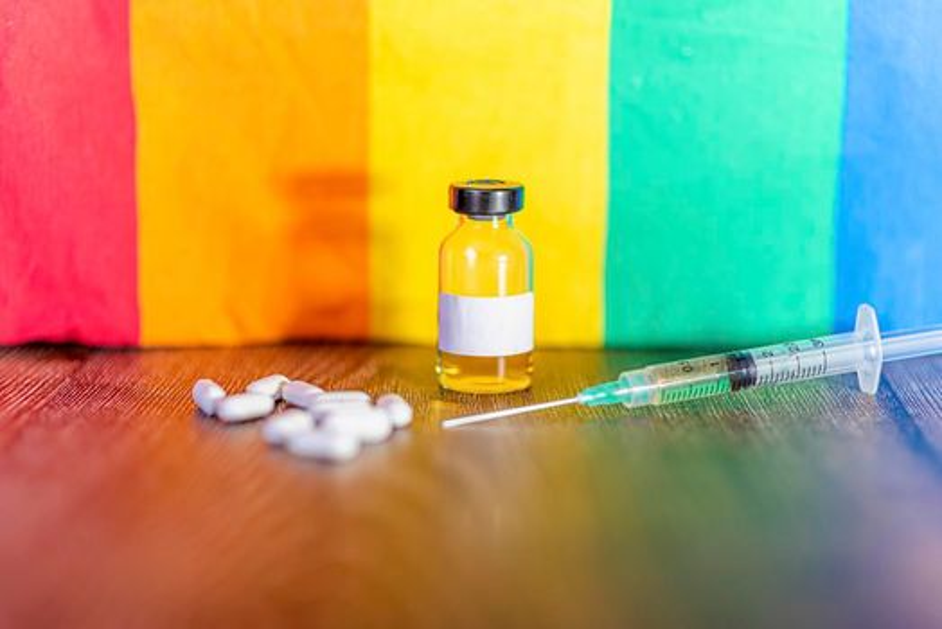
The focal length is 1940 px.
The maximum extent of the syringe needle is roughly 3 cm.
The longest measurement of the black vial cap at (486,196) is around 2 cm.
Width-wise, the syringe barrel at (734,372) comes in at 1 cm.
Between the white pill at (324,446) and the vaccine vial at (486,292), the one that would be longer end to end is the vaccine vial.
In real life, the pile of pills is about 5 cm long.
